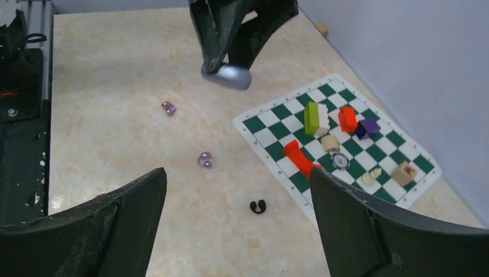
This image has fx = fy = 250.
1. To come in line with the gripper, should the black earbud be moved right or left in this photo?
A) right B) left
B
2. Using the black earbud as the baseline, is the case at pixel (226, 75) closer to the camera or farther from it?
A) farther B) closer
B
3. Say whether the case at pixel (226, 75) appears up or down from the black earbud in the image.
A) up B) down
A
4. Hey, the gripper's getting a bit close to the case at pixel (226, 75) — which way should it scoot sideways to line up?
A) left B) right
A
